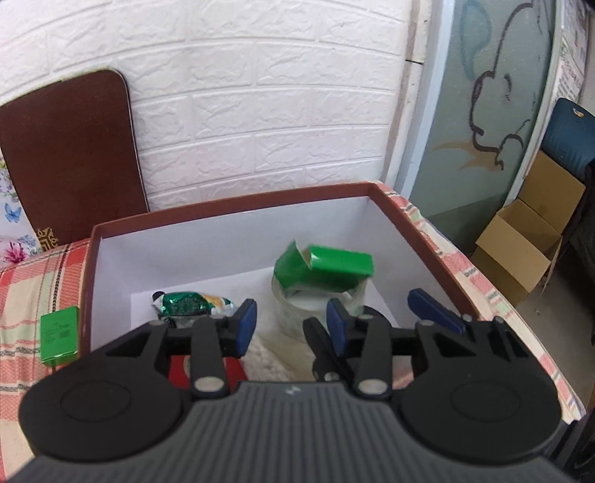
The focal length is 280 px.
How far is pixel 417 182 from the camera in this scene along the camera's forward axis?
0.635 meters

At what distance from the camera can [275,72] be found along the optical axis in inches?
14.13

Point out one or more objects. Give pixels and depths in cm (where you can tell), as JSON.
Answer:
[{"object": "checked cloth", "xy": [45, 275]}, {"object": "smaller green packet", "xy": [60, 334], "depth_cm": 20.3}, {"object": "green carton", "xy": [327, 266], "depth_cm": 21.3}, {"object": "brown box", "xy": [420, 238], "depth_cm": 23.3}]

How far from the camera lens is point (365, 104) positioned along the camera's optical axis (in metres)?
0.459

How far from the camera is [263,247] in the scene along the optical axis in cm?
28.3

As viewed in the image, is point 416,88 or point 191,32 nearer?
point 191,32

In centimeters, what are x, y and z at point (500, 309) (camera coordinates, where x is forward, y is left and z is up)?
(28.2, -28.1, -9.3)

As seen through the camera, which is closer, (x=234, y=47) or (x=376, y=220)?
(x=376, y=220)

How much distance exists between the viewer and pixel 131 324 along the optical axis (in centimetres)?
24.5

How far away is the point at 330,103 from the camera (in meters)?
0.432

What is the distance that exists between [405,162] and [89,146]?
0.592 m

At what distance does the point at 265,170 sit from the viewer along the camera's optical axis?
46.2 centimetres

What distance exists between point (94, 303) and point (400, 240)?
0.272 metres

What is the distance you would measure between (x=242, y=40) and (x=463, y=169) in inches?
27.99

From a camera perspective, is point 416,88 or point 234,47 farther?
point 416,88

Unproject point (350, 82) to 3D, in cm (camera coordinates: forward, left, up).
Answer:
(41.7, -10.5, 27.3)

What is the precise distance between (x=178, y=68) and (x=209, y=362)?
36.8cm

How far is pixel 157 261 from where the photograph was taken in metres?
0.246
